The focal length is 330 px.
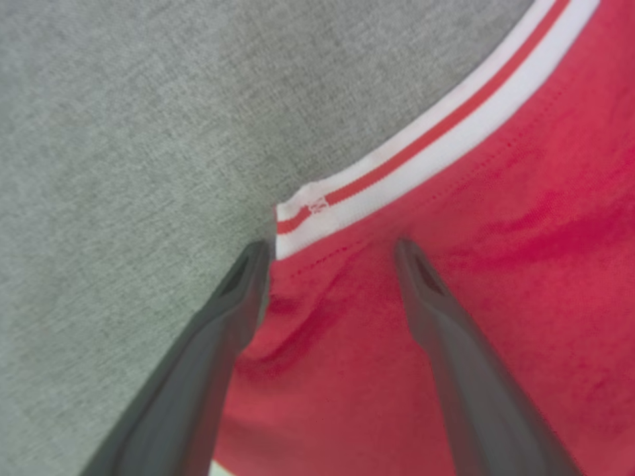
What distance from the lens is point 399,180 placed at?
94mm

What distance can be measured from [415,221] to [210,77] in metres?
0.069

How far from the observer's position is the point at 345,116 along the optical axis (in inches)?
3.51

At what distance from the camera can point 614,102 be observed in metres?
0.087

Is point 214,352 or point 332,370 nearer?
point 214,352

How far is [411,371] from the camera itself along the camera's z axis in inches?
4.13

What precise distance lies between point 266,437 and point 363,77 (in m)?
0.115

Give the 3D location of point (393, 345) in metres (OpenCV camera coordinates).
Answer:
(0.024, 0.035, 0.103)

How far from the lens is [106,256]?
93 mm

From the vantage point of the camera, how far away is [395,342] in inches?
4.05

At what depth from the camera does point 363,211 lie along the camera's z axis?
0.096m

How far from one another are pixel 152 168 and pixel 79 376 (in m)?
0.069

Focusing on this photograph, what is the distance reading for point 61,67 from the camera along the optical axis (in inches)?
3.36

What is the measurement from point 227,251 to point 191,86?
44mm

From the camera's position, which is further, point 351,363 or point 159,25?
point 351,363

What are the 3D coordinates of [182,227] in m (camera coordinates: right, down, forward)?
(-0.037, -0.003, 0.090)

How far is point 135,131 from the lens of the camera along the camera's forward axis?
0.282ft

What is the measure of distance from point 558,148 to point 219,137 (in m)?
0.099

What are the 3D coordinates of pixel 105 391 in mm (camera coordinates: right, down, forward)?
(-64, 47, 102)
